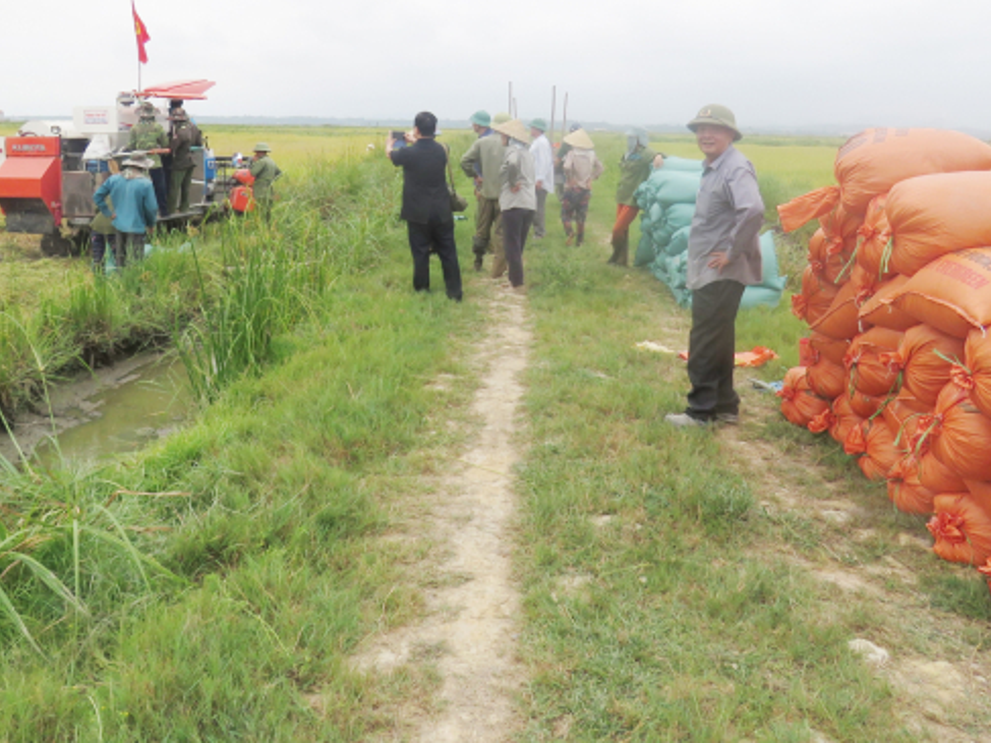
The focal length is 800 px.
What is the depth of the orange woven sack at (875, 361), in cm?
363.3
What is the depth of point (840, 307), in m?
3.965
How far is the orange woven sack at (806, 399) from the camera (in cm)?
437.9
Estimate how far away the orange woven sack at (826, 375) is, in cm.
418.8
